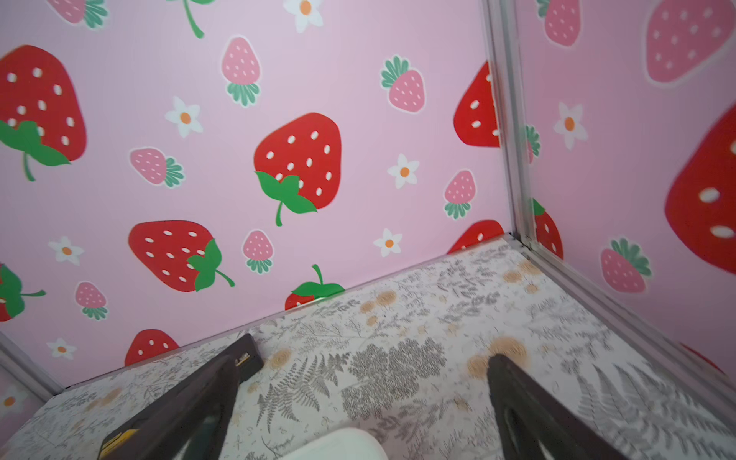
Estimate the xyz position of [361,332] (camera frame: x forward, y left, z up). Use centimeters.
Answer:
(44.9, 0.3, -17.7)

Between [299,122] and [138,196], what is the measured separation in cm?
35.5

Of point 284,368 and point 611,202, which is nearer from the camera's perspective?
point 611,202

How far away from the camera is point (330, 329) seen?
481 millimetres

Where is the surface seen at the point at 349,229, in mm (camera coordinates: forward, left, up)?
(554, 30, -13)

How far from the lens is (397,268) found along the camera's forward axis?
58.9 centimetres

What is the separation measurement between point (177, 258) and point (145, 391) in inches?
9.88

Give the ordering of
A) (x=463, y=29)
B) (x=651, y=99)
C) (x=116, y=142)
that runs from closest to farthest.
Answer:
(x=651, y=99), (x=463, y=29), (x=116, y=142)

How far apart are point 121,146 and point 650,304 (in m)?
0.859

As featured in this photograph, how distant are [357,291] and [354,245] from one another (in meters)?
0.094

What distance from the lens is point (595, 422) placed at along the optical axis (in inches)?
9.65

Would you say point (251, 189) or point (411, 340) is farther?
point (251, 189)

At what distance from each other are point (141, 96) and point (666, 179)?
74.2 centimetres

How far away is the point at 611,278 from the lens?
14.73 inches

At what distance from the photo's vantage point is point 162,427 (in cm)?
6.3

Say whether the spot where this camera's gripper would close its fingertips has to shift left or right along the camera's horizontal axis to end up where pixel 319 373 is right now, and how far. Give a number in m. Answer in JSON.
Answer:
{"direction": "left", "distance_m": 0.069}

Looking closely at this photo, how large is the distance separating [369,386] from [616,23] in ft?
1.583

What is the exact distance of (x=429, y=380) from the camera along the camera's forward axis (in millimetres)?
335

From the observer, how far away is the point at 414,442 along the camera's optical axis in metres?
0.282

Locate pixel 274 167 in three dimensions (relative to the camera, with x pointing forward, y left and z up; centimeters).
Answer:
(50.5, 17.5, 10.3)

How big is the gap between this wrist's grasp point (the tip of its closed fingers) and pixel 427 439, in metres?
0.261

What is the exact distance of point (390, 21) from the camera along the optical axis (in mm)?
427

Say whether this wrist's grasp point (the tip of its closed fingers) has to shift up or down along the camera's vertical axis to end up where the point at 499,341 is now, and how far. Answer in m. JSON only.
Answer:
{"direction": "down", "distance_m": 0.098}

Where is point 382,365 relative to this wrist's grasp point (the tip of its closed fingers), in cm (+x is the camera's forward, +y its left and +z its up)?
(28.3, -2.9, -14.5)

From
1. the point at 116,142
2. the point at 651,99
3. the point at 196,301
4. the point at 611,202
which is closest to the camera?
the point at 651,99

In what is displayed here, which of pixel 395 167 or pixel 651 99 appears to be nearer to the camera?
pixel 651 99

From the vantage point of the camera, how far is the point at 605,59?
11.12 inches
